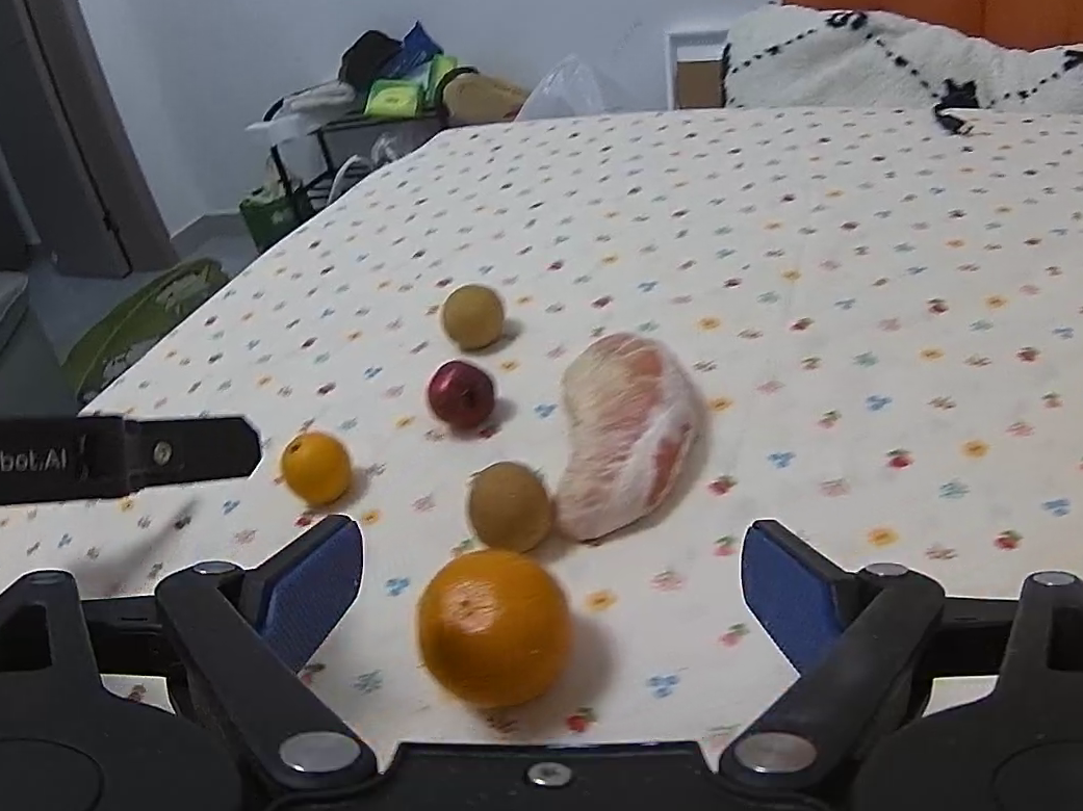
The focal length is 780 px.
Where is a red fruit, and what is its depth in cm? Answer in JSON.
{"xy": [461, 390], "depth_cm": 27.0}
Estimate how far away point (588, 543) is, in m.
0.221
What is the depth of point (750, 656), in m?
0.177
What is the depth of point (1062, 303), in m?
0.257
